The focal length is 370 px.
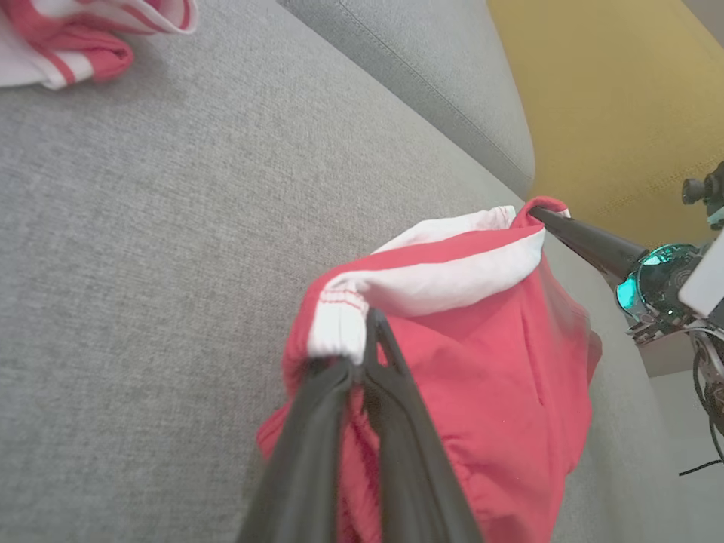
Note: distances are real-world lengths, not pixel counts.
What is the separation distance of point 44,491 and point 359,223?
0.520 feet

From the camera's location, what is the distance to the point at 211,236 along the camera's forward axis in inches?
5.42

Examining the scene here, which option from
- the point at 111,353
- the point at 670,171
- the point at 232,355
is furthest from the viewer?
the point at 670,171

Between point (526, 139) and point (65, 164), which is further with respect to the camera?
point (526, 139)

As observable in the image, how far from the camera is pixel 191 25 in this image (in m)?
0.141

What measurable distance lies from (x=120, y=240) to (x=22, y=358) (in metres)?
0.043

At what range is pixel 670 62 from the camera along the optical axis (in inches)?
25.80

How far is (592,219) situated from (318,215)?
67.9 cm

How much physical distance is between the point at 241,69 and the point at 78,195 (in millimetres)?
113

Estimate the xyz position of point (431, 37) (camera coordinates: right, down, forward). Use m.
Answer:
(0.097, -0.330, 0.528)

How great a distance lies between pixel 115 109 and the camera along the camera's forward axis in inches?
5.21

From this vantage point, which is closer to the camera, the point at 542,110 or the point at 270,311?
the point at 270,311

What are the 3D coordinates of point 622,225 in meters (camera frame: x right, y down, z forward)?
(0.480, -0.084, 0.682)

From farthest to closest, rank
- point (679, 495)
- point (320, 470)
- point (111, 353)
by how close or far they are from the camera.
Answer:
point (679, 495)
point (111, 353)
point (320, 470)

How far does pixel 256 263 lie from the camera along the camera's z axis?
14.6 cm

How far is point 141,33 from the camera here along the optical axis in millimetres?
139

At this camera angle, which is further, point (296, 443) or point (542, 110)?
point (542, 110)

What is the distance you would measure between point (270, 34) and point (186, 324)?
0.191 meters

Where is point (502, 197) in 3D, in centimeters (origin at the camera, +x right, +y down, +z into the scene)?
(14.4, -7.6, 38.3)

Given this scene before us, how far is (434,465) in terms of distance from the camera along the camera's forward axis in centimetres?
6.0

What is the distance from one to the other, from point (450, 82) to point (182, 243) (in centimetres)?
52.4

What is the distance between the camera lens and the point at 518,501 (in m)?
0.135

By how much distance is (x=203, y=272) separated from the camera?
5.12 inches
